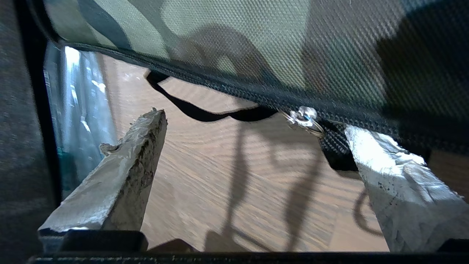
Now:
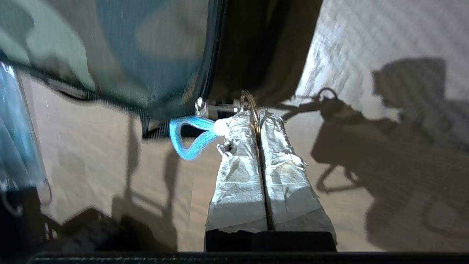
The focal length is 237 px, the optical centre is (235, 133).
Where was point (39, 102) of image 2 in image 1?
[126, 119]
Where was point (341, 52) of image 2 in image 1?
out of view
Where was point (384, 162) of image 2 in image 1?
out of view
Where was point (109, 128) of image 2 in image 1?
[208, 148]
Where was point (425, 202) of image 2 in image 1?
out of view
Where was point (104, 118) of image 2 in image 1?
[202, 136]
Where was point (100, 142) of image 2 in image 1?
[195, 165]
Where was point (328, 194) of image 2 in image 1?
out of view
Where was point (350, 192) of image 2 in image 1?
out of view
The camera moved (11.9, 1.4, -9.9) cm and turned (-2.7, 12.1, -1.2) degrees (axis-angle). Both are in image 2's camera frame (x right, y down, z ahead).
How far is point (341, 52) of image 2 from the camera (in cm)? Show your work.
In image 1: out of view, so can't triangulate
Estimated depth ~ 24.9 cm
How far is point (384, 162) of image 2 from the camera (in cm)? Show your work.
In image 1: out of view, so can't triangulate
Estimated depth ~ 25.8 cm
